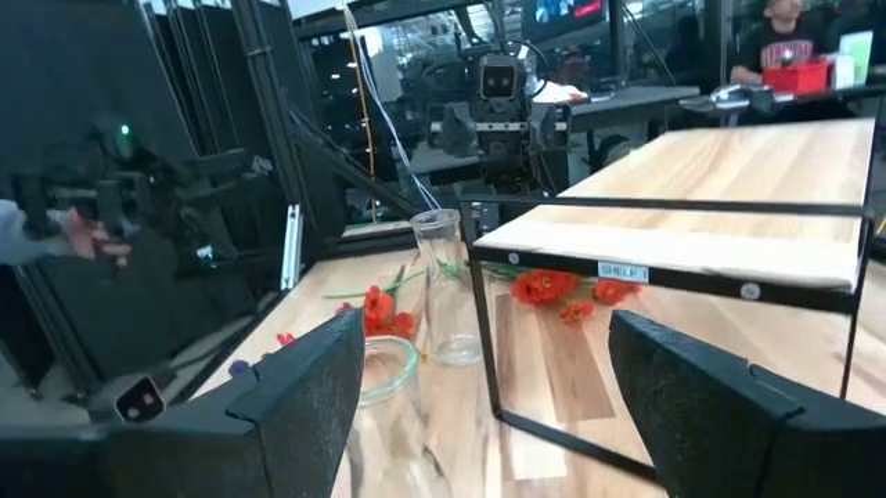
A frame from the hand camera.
Question for the scene: gripper goes 18 cm ahead in its facing direction — is the vase located at (450,316) still beyond it?
yes
Which way is the vase located at (450,316) from the fingertips, left or right, and how far, in centimeters? Number only. Positive means left.
1.2
